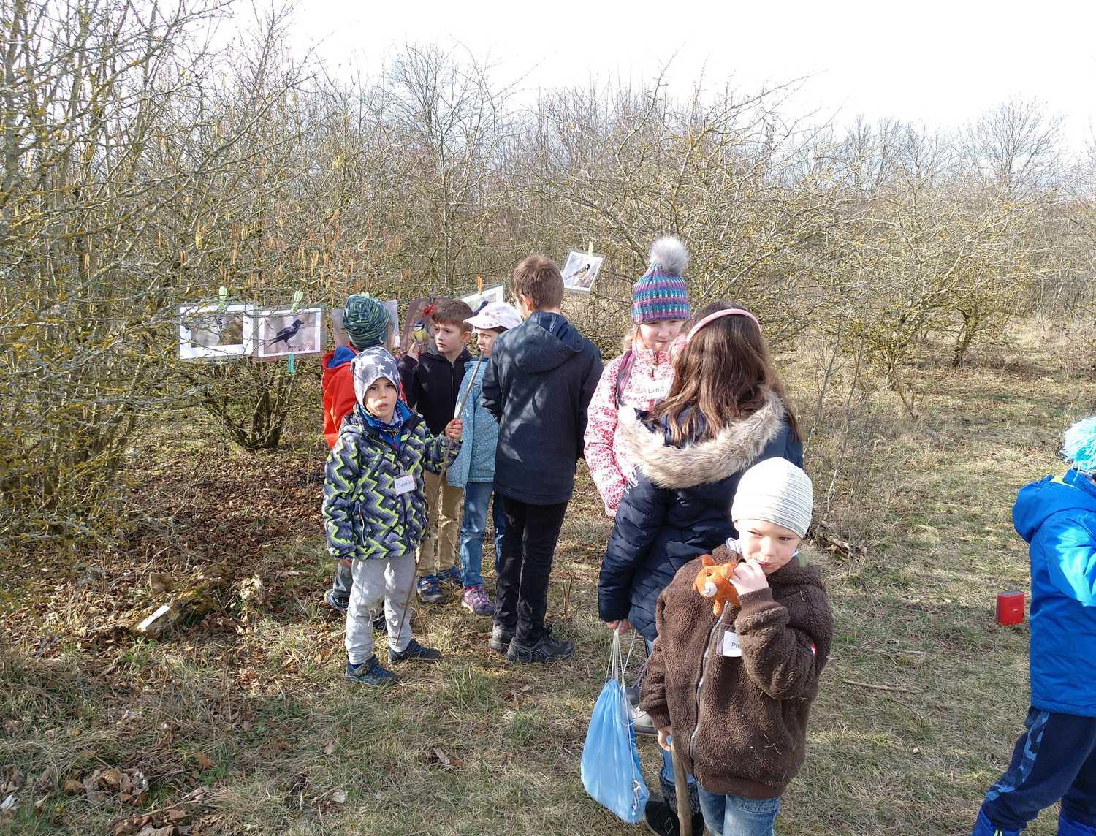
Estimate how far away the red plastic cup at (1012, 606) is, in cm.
398.6
